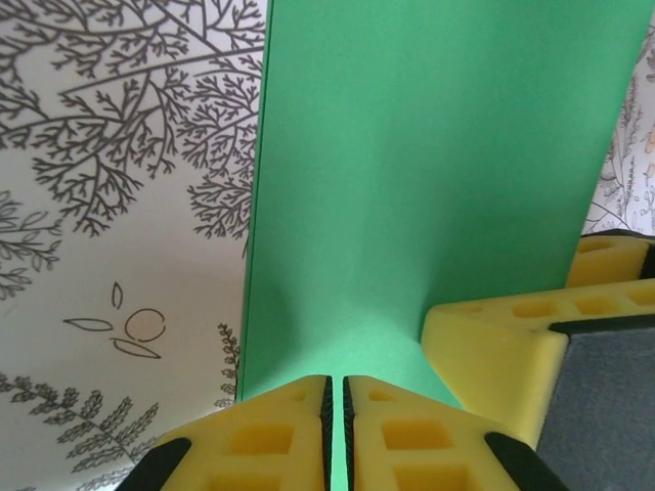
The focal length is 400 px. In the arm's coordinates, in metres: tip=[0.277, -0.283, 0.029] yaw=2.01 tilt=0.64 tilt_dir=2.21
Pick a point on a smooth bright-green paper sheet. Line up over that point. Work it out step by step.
Smooth bright-green paper sheet: at (435, 132)
Where the gripper would land: (308, 364)
Gap right in the picture ≈ 0.037 m
Gap up in the picture ≈ 0.057 m
Picture right, in the arm's axes = (cos(yaw), sin(yaw)) = (cos(2.01), sin(2.01)) = (-0.425, 0.905)
Picture up, in the arm's axes = (-sin(yaw), cos(yaw)) = (-0.905, -0.425)
Move = gap right × picture right + gap up × picture up = 0.037 × (-0.425, 0.905) + 0.057 × (-0.905, -0.425) = (-0.067, 0.009) m
Goal = tip + move = (0.277, -0.283) + (-0.067, 0.009) = (0.210, -0.274) m
Distance to move = √((-0.067)² + 0.009²) = 0.068 m
Lined up already (within 0.02 m)? 0.068 ≥ 0.02, so no
